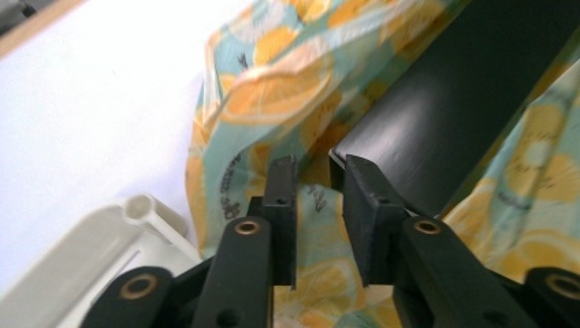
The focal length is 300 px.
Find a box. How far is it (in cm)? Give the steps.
Location: (452, 116)
Edge pixels: (423, 53), (511, 118)
Apparent size = sqrt((511 - 423)**2 + (118 - 53)**2) = 109 px
Actual size ~ 4.7 cm
Distance from the camera = focal length * actual size / apparent size = 300 * 4.7 / 109 = 12.9 cm
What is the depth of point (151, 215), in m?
0.139
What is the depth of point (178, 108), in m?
0.217
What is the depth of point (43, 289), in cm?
14.4
